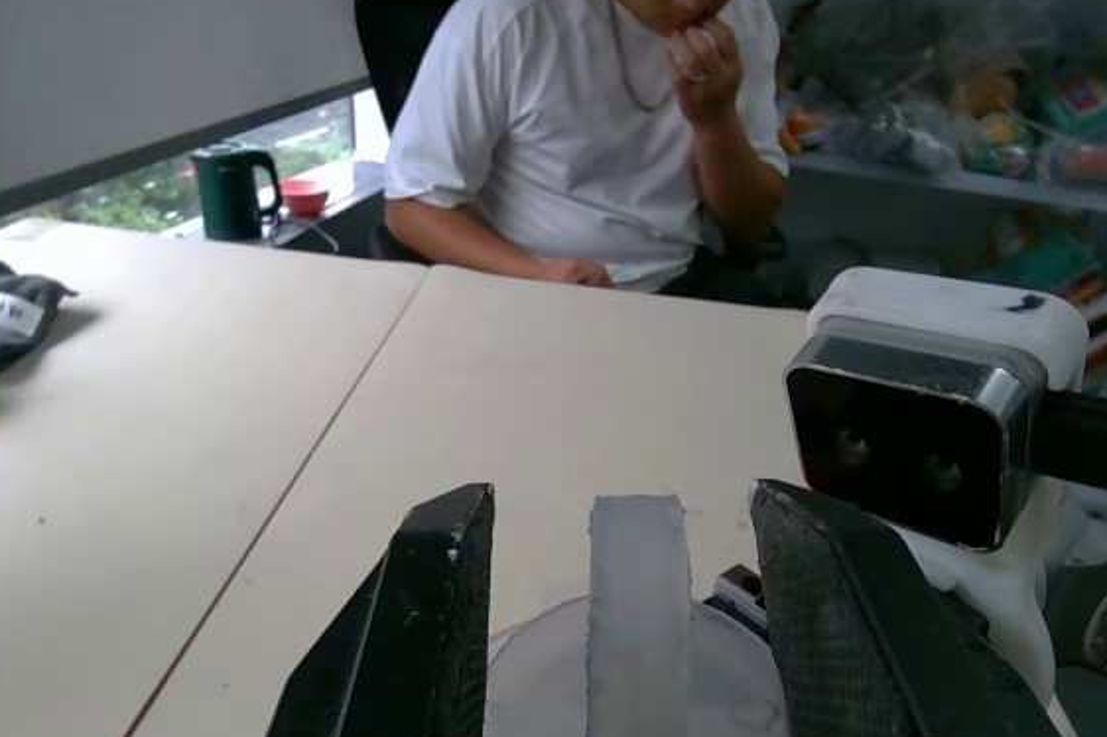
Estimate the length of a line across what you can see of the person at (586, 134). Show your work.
Actual size ≈ 51.4 cm
Endpoints: (392, 134), (777, 134)
Size in the image = 777 - 392 = 385 px
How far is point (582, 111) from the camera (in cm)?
94.8
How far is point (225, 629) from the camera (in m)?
0.336
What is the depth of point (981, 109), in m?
1.417
